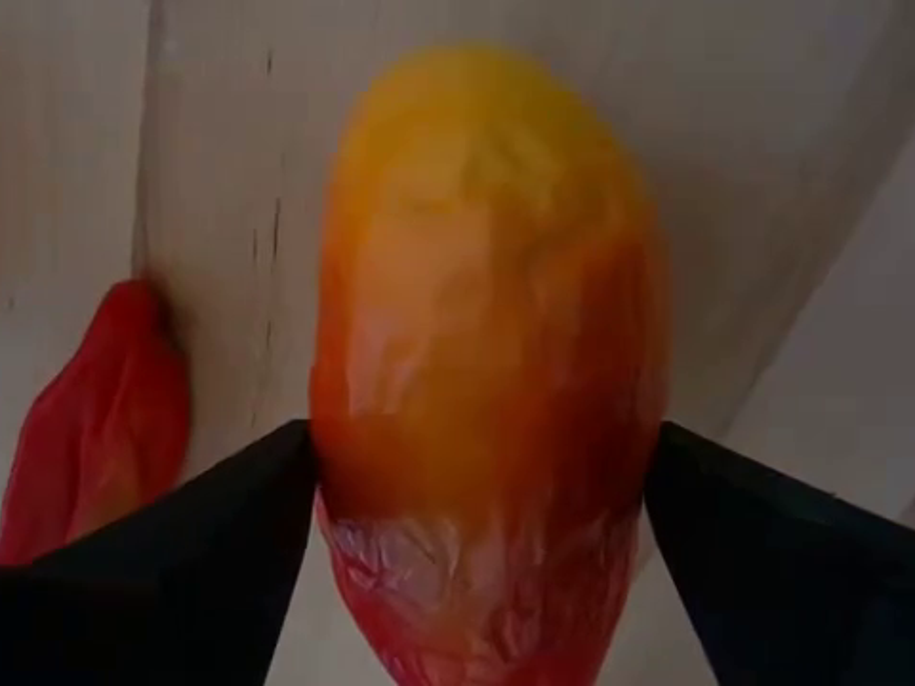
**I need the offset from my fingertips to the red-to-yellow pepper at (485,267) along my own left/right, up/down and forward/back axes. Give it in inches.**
left 0.1, up 1.5 and back 0.8

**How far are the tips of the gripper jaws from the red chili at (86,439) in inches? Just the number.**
3.3

